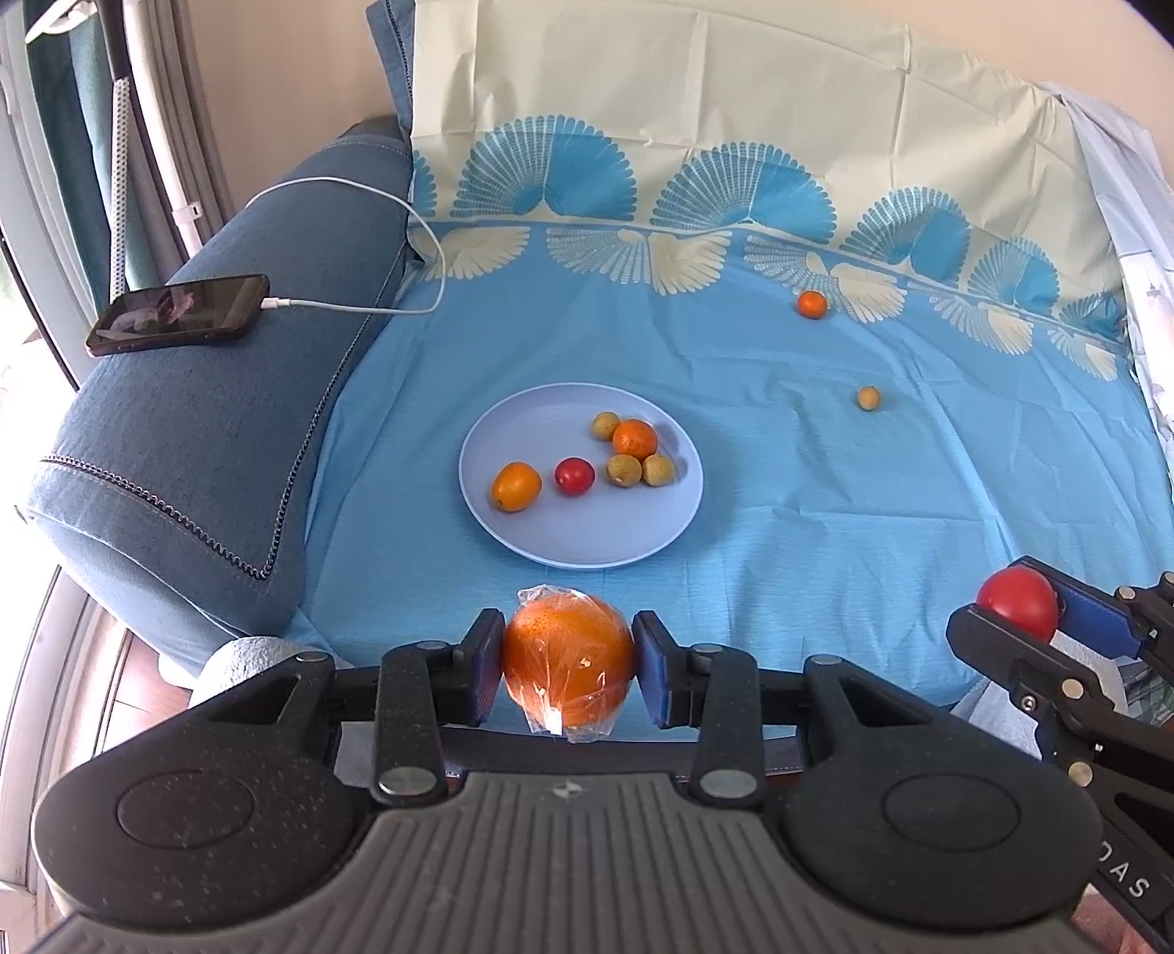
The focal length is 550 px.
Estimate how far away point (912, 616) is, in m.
0.384
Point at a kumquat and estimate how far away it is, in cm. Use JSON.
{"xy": [516, 486], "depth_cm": 41.9}
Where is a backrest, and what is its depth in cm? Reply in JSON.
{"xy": [734, 111], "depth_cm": 60.5}
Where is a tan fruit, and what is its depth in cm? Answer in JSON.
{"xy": [868, 398], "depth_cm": 52.9}
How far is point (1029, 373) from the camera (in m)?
0.610
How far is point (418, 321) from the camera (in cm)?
58.8
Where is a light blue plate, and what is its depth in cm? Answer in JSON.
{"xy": [588, 540], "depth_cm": 42.1}
